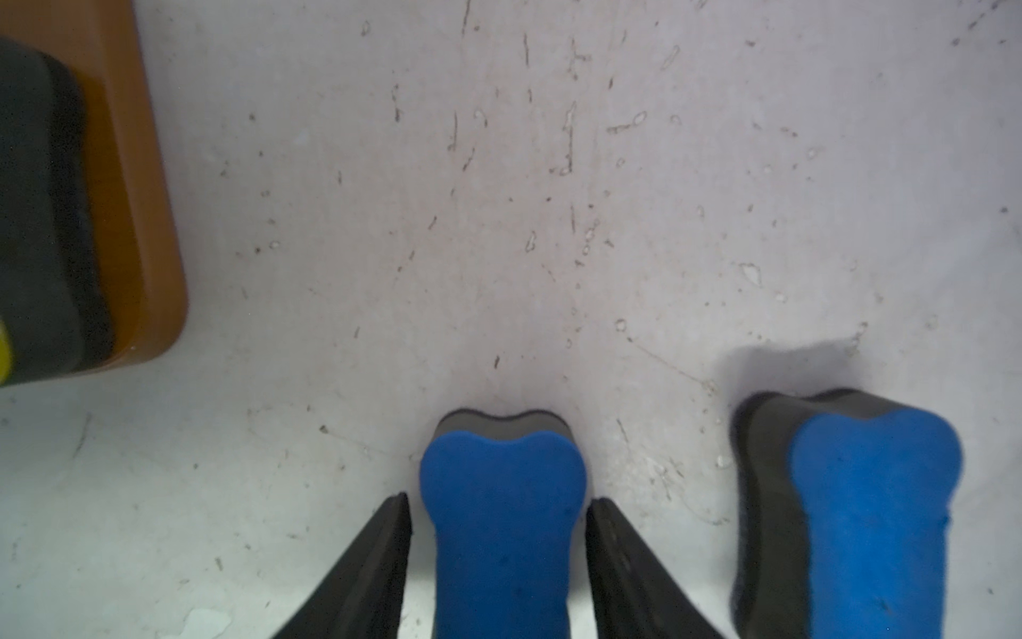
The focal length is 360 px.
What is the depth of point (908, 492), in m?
0.078
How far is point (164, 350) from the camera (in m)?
0.099
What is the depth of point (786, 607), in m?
0.086
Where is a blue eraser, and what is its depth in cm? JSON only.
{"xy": [501, 525], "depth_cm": 8.0}
